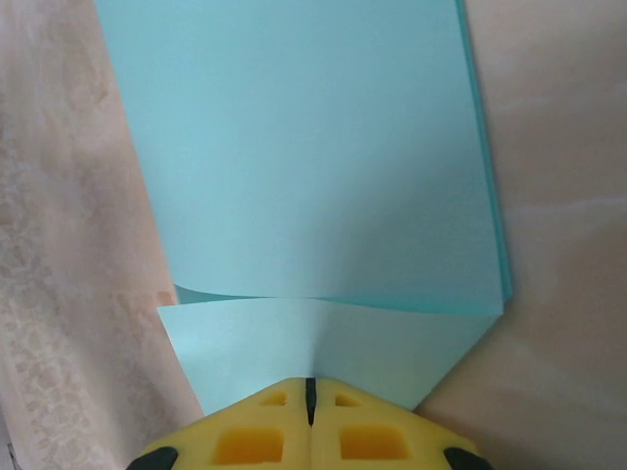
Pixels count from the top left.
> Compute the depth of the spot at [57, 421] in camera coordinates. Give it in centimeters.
30.4cm
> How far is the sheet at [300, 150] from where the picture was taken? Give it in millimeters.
83mm
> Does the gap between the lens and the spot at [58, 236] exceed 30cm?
no
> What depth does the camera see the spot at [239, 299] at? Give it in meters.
0.109m
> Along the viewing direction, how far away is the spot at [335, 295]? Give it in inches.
3.4in
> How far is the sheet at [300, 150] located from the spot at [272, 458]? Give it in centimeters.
5.6cm
